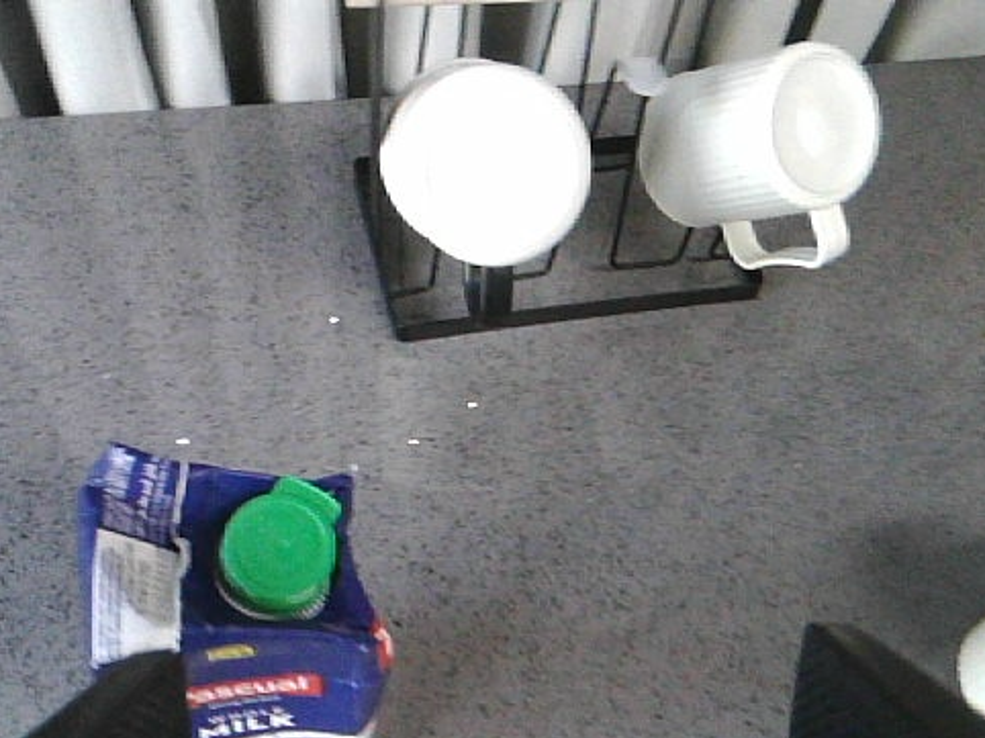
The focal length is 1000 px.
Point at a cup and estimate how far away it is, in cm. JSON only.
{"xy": [767, 137], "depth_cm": 47.2}
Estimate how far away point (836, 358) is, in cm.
60.8
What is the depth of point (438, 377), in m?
0.565
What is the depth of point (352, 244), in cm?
60.5
